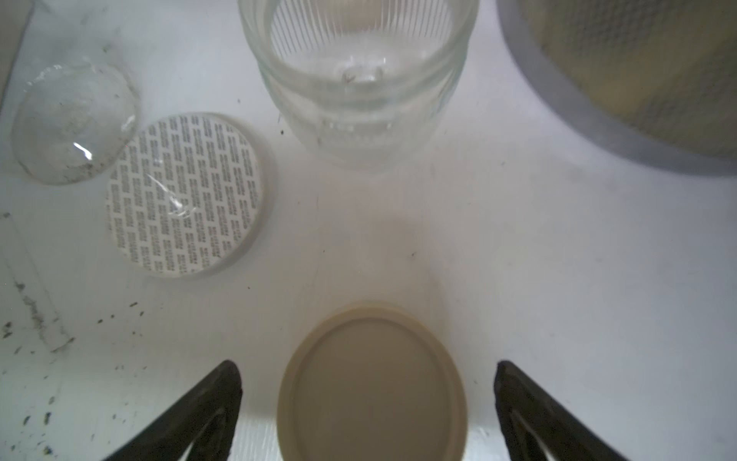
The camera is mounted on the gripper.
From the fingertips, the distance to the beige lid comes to 0.024 m.
